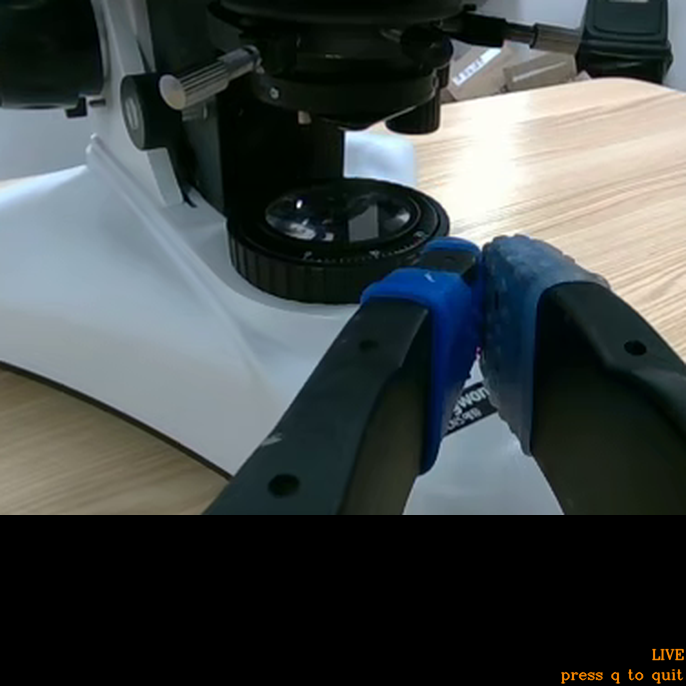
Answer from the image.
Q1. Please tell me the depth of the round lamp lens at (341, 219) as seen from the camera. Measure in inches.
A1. Roughly 8.2 in

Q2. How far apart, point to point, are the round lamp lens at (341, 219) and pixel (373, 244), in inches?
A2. Roughly 0.7 in

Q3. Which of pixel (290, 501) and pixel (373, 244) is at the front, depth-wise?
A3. Pixel (290, 501)

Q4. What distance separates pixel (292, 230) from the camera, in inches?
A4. Roughly 7.9 in

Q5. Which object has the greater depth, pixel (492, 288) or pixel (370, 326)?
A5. Pixel (492, 288)

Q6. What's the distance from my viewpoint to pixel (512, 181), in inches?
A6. Roughly 18.4 in

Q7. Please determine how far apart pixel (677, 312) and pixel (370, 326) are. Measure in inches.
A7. Roughly 10.6 in

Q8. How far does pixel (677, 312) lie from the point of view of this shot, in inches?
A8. Roughly 12.6 in

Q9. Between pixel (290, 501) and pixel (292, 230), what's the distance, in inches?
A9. Roughly 5.4 in

